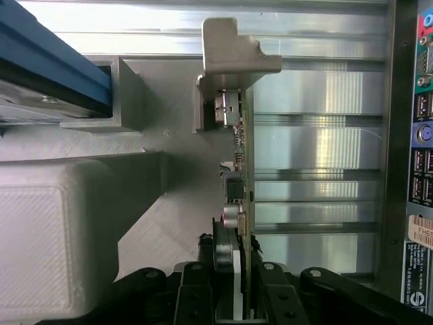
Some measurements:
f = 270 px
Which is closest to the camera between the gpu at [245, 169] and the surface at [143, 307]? The surface at [143, 307]
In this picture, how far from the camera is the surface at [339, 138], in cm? 19.4 cm
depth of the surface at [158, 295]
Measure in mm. 93 mm
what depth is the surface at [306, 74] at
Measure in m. 0.189 m
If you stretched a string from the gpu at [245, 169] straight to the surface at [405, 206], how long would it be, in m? 0.136 m
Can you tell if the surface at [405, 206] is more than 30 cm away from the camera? Nope
